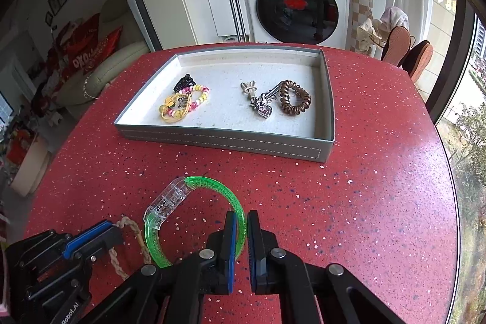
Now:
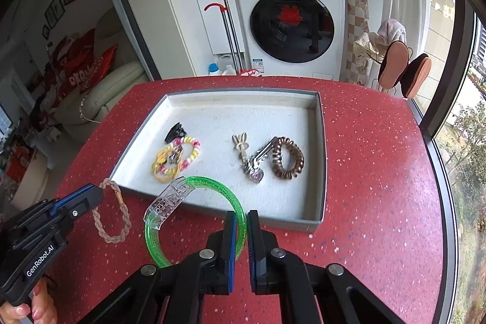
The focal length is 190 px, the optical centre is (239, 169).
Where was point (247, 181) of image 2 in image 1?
[256, 116]
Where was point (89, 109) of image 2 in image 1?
[93, 87]
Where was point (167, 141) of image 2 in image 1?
[175, 90]
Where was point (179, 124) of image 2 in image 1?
[188, 75]
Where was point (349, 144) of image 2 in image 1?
[352, 95]
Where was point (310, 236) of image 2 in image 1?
[322, 167]
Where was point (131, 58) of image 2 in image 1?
[136, 39]
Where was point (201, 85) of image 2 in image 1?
[210, 47]
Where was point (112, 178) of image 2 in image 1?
[117, 122]
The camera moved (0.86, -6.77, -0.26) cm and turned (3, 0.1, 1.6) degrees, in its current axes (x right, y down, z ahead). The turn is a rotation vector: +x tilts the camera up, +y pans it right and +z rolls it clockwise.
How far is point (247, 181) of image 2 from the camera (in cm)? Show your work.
Same point in image 1: (256, 116)
Lens distortion: small
Corrected for the turn = (256, 116) rotated by (-3, -0.1, -1.6) degrees = (254, 126)
Disparity in y = 126 - 181 = -55 px
Pixels from centre = 126 - 169 = -43 px
Depth = (focal length * move down - pixels from centre * move ahead) / disparity = (190 * (-6.77) - (-43) * (-0.26)) / (-55) = (-1286.3 - 11.18) / (-55) = -1297.48 / (-55) = 23.6 cm
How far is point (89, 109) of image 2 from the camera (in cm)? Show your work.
Same point in image 1: (93, 87)
Lens distortion: too large to triangulate
Depth ~ 78.9 cm
